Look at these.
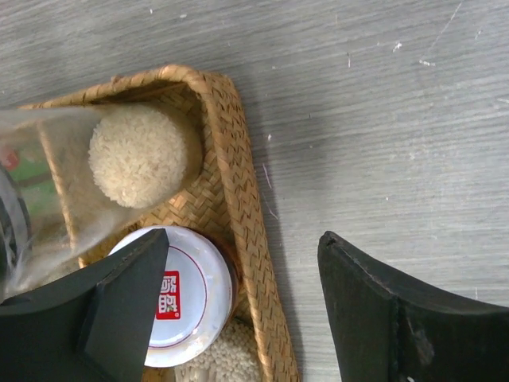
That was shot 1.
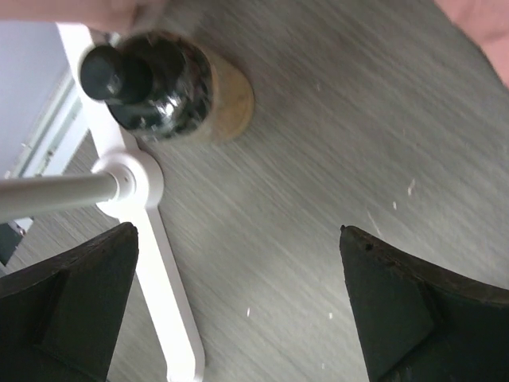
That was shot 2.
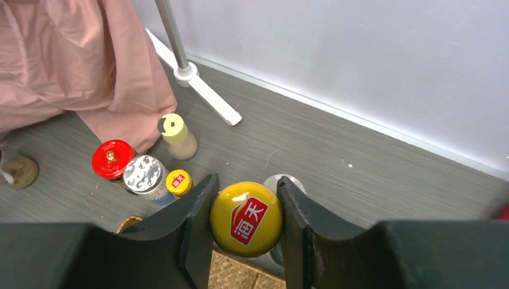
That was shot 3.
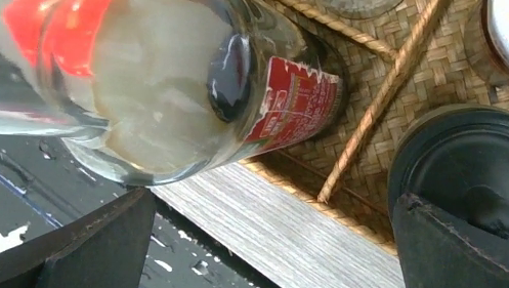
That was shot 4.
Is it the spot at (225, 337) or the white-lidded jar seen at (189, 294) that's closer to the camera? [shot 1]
Should be the white-lidded jar seen at (189, 294).

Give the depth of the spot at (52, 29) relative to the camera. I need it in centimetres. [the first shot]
The spot at (52, 29) sits about 23.2 cm away.

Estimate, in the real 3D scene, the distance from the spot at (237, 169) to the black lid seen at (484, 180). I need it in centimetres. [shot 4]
18.0 cm or so.

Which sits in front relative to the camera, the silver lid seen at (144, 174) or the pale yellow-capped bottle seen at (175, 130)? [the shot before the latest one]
The silver lid is in front.

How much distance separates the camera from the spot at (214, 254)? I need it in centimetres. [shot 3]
Its depth is about 48.2 cm.

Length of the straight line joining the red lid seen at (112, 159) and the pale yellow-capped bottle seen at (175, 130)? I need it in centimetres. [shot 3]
That's roughly 11.2 cm.

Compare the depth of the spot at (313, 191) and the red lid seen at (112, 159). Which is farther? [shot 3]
The spot at (313, 191), I'd say.

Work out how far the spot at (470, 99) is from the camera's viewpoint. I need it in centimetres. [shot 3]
The spot at (470, 99) sits about 45.1 cm away.

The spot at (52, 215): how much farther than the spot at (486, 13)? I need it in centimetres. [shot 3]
About 16.9 cm.

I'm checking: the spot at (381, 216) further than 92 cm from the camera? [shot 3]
No.

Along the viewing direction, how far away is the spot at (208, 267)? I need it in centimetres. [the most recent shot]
Roughly 31.4 cm.

